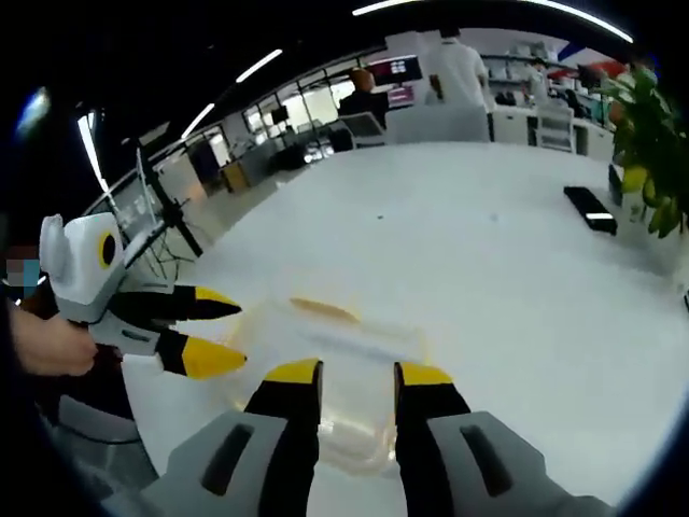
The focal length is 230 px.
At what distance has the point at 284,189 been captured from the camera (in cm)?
77.7

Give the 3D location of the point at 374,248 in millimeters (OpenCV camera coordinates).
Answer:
(31, -22, 352)

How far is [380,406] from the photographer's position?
174 millimetres

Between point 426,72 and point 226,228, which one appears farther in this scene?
point 226,228

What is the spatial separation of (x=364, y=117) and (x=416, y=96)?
51.16 inches

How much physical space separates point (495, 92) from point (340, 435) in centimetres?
537.1

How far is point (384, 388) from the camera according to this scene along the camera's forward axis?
7.37 inches

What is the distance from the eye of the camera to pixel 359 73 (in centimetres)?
160.5

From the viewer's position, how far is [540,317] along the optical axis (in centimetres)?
18.1

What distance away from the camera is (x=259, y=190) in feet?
13.23

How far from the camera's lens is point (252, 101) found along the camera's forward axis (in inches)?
177.23

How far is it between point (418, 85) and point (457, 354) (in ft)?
10.71

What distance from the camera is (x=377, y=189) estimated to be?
529 mm

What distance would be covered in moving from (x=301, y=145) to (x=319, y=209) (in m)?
4.87

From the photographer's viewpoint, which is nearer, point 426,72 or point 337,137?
point 426,72

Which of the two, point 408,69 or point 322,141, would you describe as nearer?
point 408,69

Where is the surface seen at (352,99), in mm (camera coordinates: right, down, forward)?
(-17, -1579, 1807)

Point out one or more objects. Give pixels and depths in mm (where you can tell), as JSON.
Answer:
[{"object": "container", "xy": [345, 365], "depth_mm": 216}, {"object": "yellow latch", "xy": [322, 309]}]
